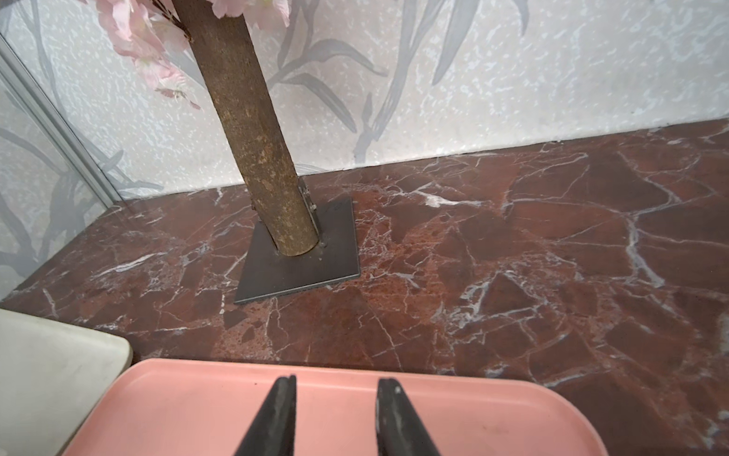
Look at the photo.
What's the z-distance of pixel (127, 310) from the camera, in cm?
roughly 37.1 cm
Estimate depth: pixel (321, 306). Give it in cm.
roughly 31.5 cm
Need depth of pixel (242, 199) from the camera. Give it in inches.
roughly 20.2 in
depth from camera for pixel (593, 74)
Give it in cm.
roughly 41.9 cm
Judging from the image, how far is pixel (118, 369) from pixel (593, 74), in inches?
roughly 24.8 in
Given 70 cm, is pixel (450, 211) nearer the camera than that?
yes
